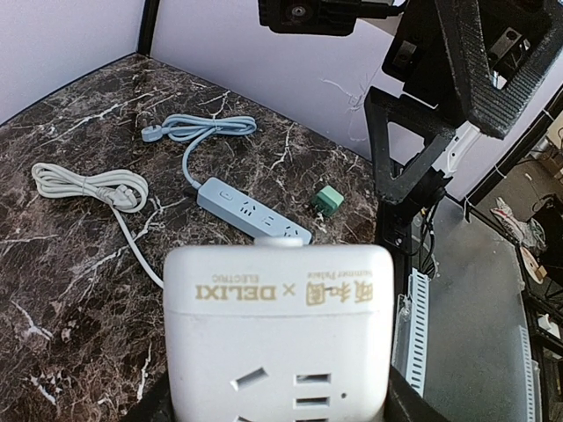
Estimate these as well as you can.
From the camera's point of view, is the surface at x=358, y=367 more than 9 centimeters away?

No

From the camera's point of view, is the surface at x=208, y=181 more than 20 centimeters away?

Yes

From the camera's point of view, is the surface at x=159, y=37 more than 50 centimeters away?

Yes

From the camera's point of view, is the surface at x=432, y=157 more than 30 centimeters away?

No

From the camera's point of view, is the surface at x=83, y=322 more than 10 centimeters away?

Yes

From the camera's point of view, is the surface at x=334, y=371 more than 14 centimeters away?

No

